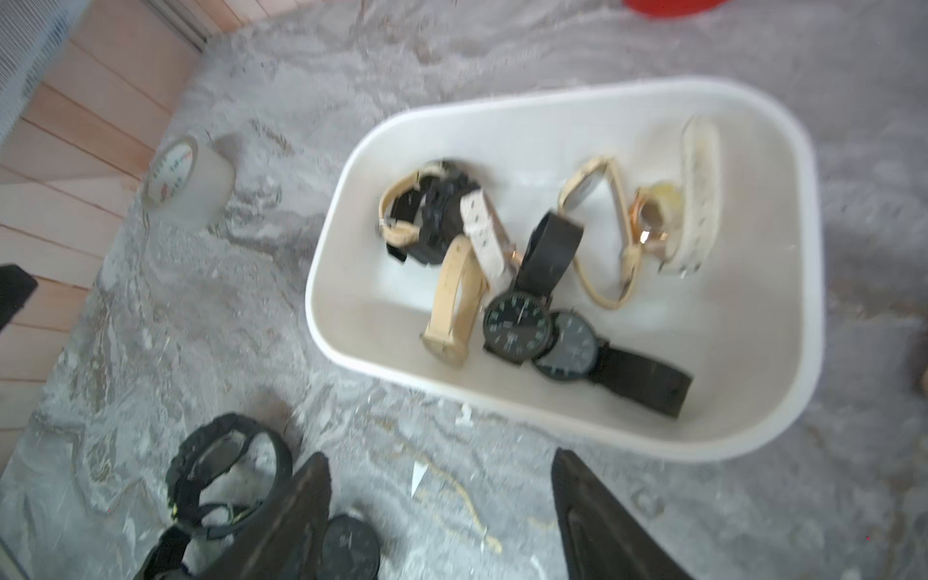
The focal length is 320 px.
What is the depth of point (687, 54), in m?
0.231
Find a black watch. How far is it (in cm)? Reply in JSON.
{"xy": [578, 357], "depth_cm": 19.0}
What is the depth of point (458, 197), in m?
0.212
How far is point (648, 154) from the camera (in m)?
0.194
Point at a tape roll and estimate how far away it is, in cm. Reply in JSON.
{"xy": [191, 176], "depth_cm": 36.3}
